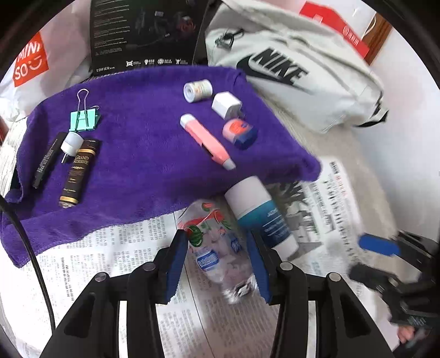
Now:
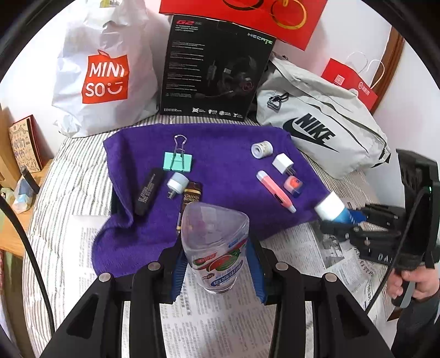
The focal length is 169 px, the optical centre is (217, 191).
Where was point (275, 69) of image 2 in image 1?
[221, 3]
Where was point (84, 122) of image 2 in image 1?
[20, 104]
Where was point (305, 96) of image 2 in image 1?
[266, 32]
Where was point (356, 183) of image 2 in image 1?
[344, 141]
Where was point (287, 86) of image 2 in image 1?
[239, 20]
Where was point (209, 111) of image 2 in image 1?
[146, 61]
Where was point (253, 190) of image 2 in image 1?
[169, 141]
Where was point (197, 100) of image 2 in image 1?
[129, 52]
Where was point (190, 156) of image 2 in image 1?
[93, 111]
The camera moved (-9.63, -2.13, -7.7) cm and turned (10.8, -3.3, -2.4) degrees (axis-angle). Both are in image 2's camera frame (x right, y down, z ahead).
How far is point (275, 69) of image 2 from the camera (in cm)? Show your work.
Match in image 1: (221, 3)
Lens distortion: too large to triangulate
Depth by eye ≈ 28.2 cm
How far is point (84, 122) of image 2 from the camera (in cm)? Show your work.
Match in image 1: (20, 104)
Lens distortion: too large to triangulate
Depth by eye ≈ 22.5 cm
